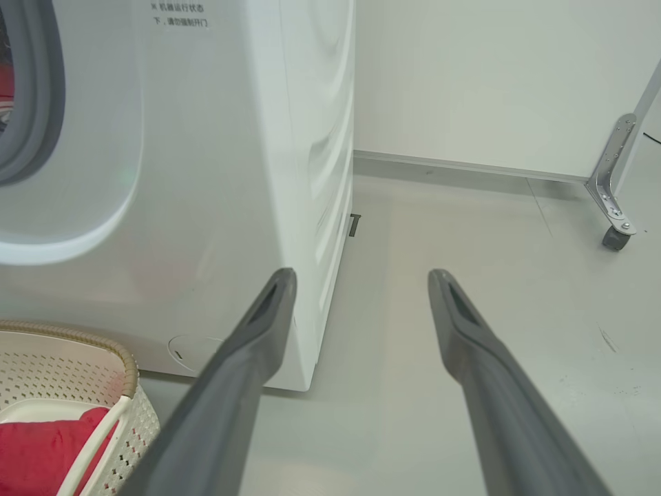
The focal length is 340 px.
Prompt: Tell me: the spot at pixel (x=82, y=404) or the grey floor at (x=494, y=228), which is nearer the camera?
Response: spot at pixel (x=82, y=404)

Prompt: How far does the camera sit from the castor at (x=613, y=238) (centimetres)?
Response: 65.7

Prompt: Depth reading at the washing machine at (x=197, y=173) (centimetres)?
Response: 24.4

Prompt: Is the spot at pixel (x=299, y=98) more distant from the camera than 48 centimeters? Answer yes or no.
Response: no

